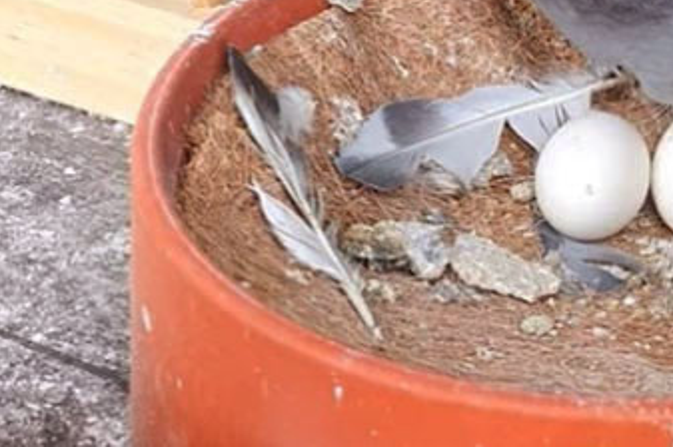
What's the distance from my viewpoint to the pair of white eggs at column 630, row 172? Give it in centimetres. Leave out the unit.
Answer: 85.0
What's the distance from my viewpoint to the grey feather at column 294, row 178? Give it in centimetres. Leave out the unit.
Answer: 81.7
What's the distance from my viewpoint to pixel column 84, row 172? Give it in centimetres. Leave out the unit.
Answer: 100.7
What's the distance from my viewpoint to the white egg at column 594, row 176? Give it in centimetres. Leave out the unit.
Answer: 84.0
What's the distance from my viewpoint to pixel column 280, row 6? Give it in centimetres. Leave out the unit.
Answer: 86.4
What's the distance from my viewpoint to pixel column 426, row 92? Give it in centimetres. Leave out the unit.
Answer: 89.1
